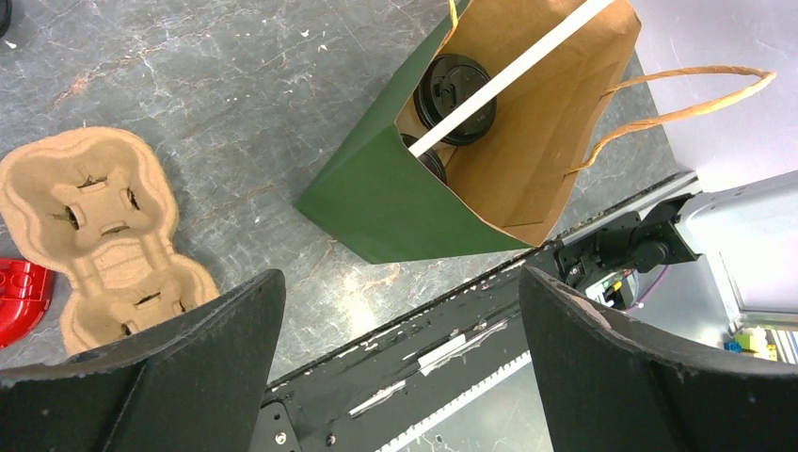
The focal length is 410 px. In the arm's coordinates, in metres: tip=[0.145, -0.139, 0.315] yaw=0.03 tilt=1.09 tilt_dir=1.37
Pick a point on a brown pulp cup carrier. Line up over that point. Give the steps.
Brown pulp cup carrier: pixel (87, 198)
Spot straight below the gripper: (283, 289)
Error right in the image ≈ -0.170 m
Error up in the image ≈ 0.075 m
Image right, in the arm's axes = (cos(yaw), sin(yaw)) = (cos(0.03), sin(0.03)) = (1.000, 0.030)
Image up, in the arm's axes = (-sin(yaw), cos(yaw)) = (-0.030, 1.000)
Move = error right * image right + error up * image up = -0.170 * (1.000, 0.030) + 0.075 * (-0.030, 1.000) = (-0.172, 0.070) m
Goal = tip + move = (0.145, -0.139) + (-0.172, 0.070) = (-0.027, -0.069) m
Distance to move = sqrt((-0.172)^2 + 0.070^2) = 0.186 m
Lined up to begin with (within 0.02 m)? 0.186 >= 0.02, so no
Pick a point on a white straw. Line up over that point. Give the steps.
White straw: pixel (519, 65)
Spot straight below the gripper: (283, 289)
Error right in the image ≈ 0.139 m
Error up in the image ≈ 0.166 m
Image right, in the arm's axes = (cos(yaw), sin(yaw)) = (cos(0.03), sin(0.03)) = (1.000, 0.030)
Image up, in the arm's axes = (-sin(yaw), cos(yaw)) = (-0.030, 1.000)
Move = error right * image right + error up * image up = 0.139 * (1.000, 0.030) + 0.166 * (-0.030, 1.000) = (0.134, 0.170) m
Goal = tip + move = (0.145, -0.139) + (0.134, 0.170) = (0.279, 0.031) m
Distance to move = sqrt(0.134^2 + 0.170^2) = 0.216 m
Lined up to begin with (within 0.02 m)? 0.216 >= 0.02, so no
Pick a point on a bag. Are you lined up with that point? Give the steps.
Bag: pixel (375, 200)
Spot straight below the gripper: (283, 289)
Error right in the image ≈ 0.038 m
Error up in the image ≈ 0.061 m
Image right, in the arm's axes = (cos(yaw), sin(yaw)) = (cos(0.03), sin(0.03)) = (1.000, 0.030)
Image up, in the arm's axes = (-sin(yaw), cos(yaw)) = (-0.030, 1.000)
Move = error right * image right + error up * image up = 0.038 * (1.000, 0.030) + 0.061 * (-0.030, 1.000) = (0.036, 0.062) m
Goal = tip + move = (0.145, -0.139) + (0.036, 0.062) = (0.181, -0.077) m
Distance to move = sqrt(0.036^2 + 0.062^2) = 0.072 m
Lined up (within 0.02 m)? 0.072 >= 0.02, so no
